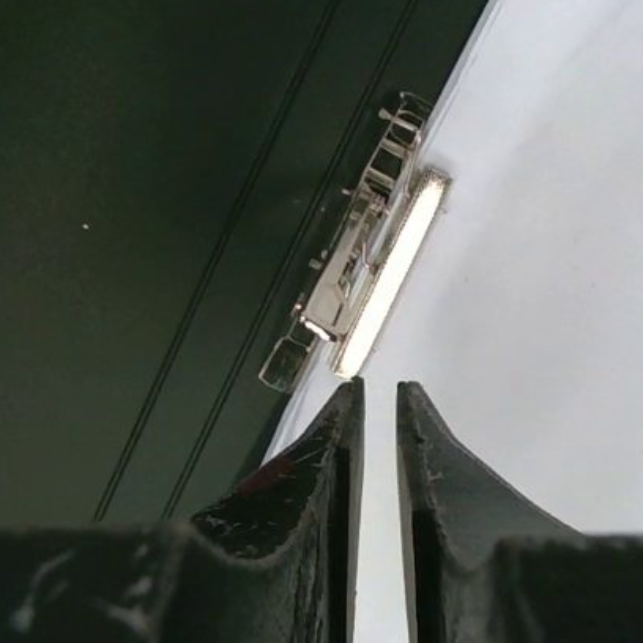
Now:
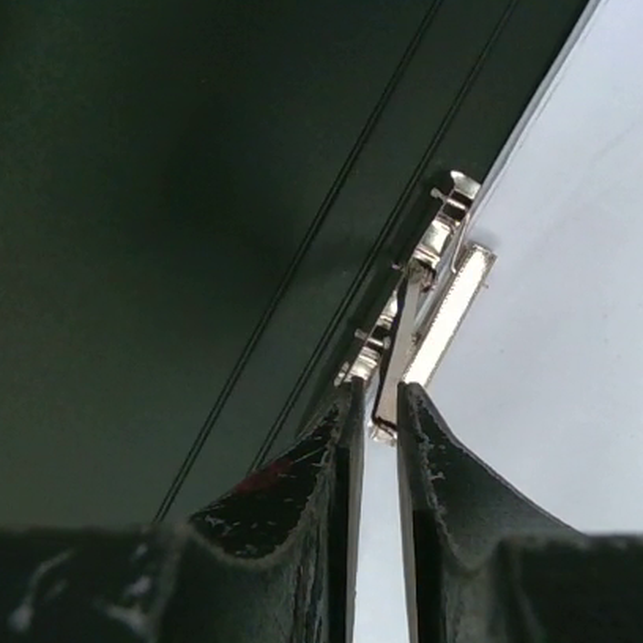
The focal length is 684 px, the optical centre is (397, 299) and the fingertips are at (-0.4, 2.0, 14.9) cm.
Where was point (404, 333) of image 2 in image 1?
[361, 262]
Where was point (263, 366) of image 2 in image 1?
[219, 302]
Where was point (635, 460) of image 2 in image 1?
[614, 396]
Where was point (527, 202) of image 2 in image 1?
[482, 122]
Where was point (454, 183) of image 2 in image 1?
[403, 103]
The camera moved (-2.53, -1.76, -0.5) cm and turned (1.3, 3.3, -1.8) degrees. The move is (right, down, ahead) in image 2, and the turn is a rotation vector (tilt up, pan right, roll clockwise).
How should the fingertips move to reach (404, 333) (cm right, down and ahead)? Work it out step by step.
Match in image 1: (361, 262)
Lens distortion: small
Without the rotation = (361, 262) rotated by (-1.3, -3.3, 1.8) degrees = (322, 276)
Parallax in x = 322 - 404 = -82 px
Pixels from centre = 322 - 397 = -75 px
Depth = (focal length × move right - pixels from centre × move ahead) / parallax = (684 × (-2.53) - (-75) × (-0.5)) / (-82) = (-1730.52 - 37.5) / (-82) = -1768.02 / (-82) = 21.6 cm
Right of the camera = (x - centre x) × depth / focal length = (404 - 397) × 21.6 / 684 = 0.2 cm
Down from the camera = (y - centre y) × depth / focal length = (333 - 299) × 21.6 / 684 = 1.1 cm
From the fingertips = (right, down, depth) - fingertips = (0.2, 1.1, 21.6) - (-0.4, 2.0, 14.9) = (0.6, -0.9, 6.7) cm
If I closed now, would that point be between the fingertips? no
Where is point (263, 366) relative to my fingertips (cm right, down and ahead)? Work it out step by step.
Match in image 1: (219, 302)
Lens distortion: small
Without the rotation = (219, 302) rotated by (-1.3, -3.3, 1.8) degrees = (176, 311)
Parallax in x = 176 - 263 = -87 px
Pixels from centre = 176 - 397 = -221 px
Depth = (focal length × move right - pixels from centre × move ahead) / parallax = (684 × (-2.53) - (-221) × (-0.5)) / (-87) = (-1730.52 - 110.5) / (-87) = -1841.02 / (-87) = 21.2 cm
Right of the camera = (x - centre x) × depth / focal length = (263 - 397) × 21.2 / 684 = -4.2 cm
Down from the camera = (y - centre y) × depth / focal length = (366 - 299) × 21.2 / 684 = 2.1 cm
From the fingertips = (right, down, depth) - fingertips = (-4.2, 2.1, 21.2) - (-0.4, 2.0, 14.9) = (-3.8, 0.1, 6.3) cm
If I closed now, would that point be between the fingertips? no
